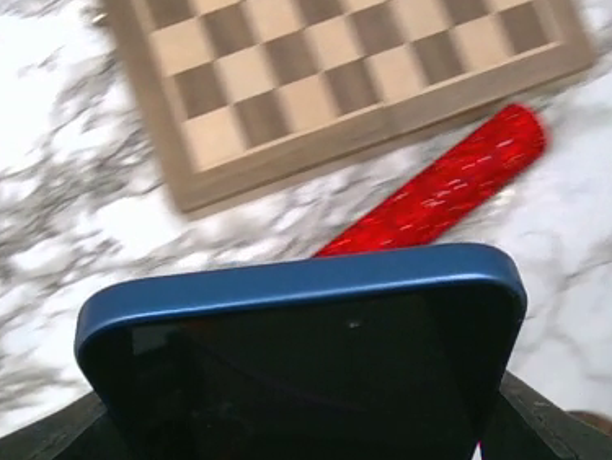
pixel (157, 454) depth from viewpoint (cm) = 12.5
more distant: pixel (433, 108) or pixel (371, 310) = pixel (433, 108)
farther one between pixel (41, 12) and pixel (384, 336) = pixel (41, 12)
pixel (59, 157) observed depth (cm) = 43.1
true distance pixel (501, 75) to pixel (371, 310) (cm) = 35.1
Euclidean pixel (59, 157)–pixel (41, 12) (cm) = 10.0
camera-to-pixel (501, 75) distance (cm) = 40.9
